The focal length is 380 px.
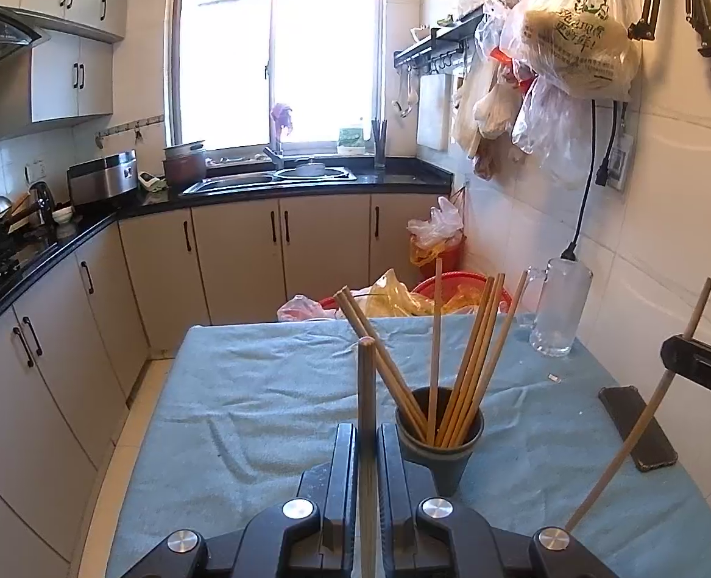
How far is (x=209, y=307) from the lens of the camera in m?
1.613

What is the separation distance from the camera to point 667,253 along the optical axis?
488mm

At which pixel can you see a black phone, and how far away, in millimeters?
(657,447), 354 millimeters

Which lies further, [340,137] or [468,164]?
[340,137]

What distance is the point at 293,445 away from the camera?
0.400 m

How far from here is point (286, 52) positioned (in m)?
1.724

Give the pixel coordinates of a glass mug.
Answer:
(560, 310)

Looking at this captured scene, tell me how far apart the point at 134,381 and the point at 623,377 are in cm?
179.4

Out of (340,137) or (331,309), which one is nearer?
(331,309)

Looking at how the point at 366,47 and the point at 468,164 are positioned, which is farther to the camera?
the point at 366,47

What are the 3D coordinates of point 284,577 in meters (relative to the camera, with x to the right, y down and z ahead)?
(-0.014, 0.054, 0.055)

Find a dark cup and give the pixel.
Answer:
(442, 447)

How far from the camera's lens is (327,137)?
1.964m

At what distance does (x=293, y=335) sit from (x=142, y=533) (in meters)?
0.393

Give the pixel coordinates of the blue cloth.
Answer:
(261, 407)

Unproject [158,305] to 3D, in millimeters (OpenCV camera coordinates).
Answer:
(-912, 52, 1571)

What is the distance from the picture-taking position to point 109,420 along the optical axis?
1175 mm

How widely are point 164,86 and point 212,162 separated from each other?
54.4 cm

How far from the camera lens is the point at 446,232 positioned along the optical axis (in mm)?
1335

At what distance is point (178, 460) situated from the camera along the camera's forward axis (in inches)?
14.37

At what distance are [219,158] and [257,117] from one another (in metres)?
0.308
